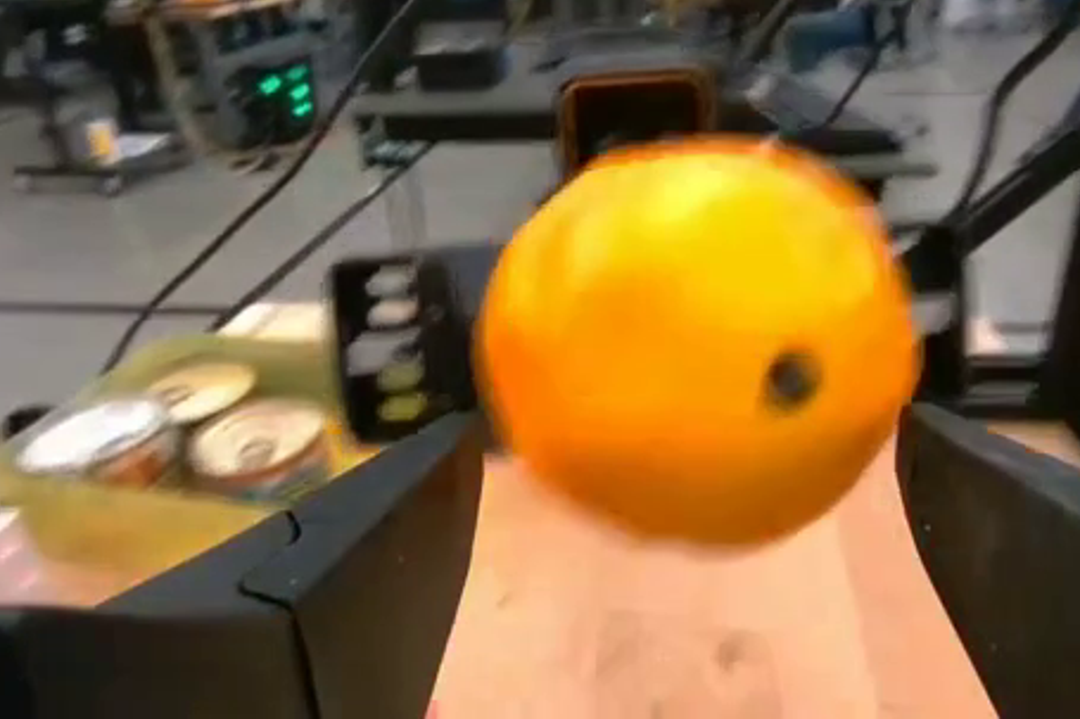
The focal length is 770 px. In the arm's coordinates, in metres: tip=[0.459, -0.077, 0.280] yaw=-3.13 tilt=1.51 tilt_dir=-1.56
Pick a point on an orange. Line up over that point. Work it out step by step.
Orange: at (691, 340)
Where the gripper would land: (685, 434)
Gap right in the image ~ 0.000 m
Gap up in the image ~ -0.009 m, after correcting for the viewing angle (in raw pixels, the point is above the landing spot)
Image right, in the arm's axes = (cos(yaw), sin(yaw)) = (cos(-3.13), sin(-3.13)) = (-1.000, -0.012)
Image up, in the arm's axes = (-sin(yaw), cos(yaw)) = (0.012, -1.000)
Move = gap right * image right + gap up * image up = 0.000 * (-1.000, -0.012) + (-0.009) * (0.012, -1.000) = (0.000, 0.009) m
Target = tip + move = (0.459, -0.077) + (0.000, 0.009) = (0.459, -0.068) m
Distance to move = sqrt(0.000**2 + 0.009**2) = 0.009 m
Lined up to begin with (within 0.02 m)? 0.009 < 0.02, so yes
